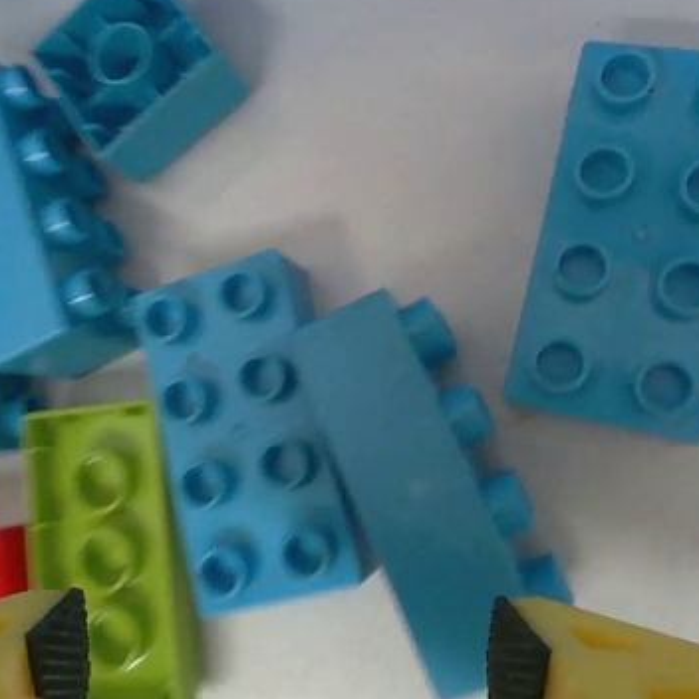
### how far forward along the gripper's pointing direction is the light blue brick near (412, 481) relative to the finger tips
3.1cm

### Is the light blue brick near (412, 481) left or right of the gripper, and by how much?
right by 1.9cm

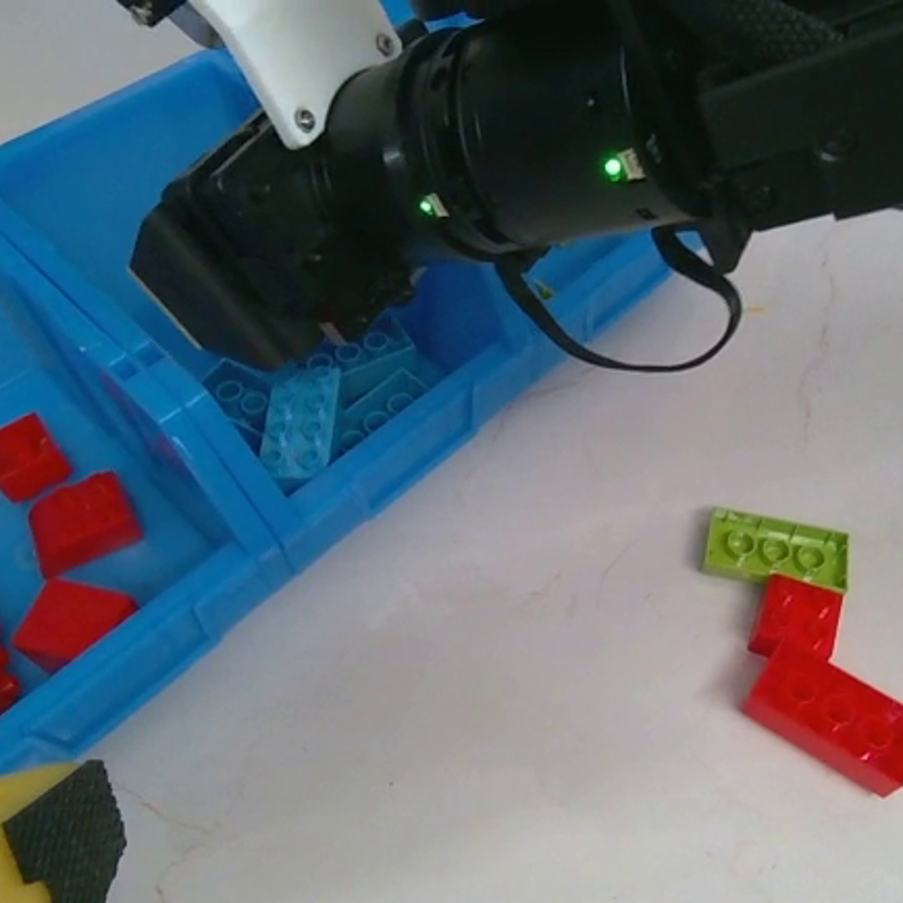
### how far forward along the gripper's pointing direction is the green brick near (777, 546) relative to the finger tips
26.4cm

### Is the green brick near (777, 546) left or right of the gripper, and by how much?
right by 12.4cm

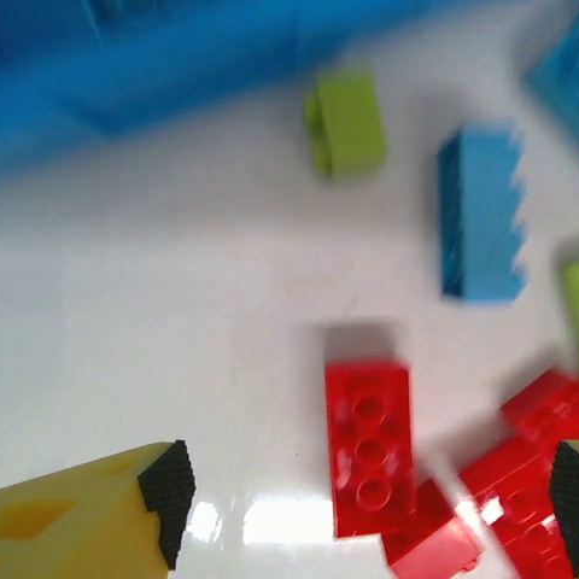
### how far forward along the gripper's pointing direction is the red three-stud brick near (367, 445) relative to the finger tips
6.5cm

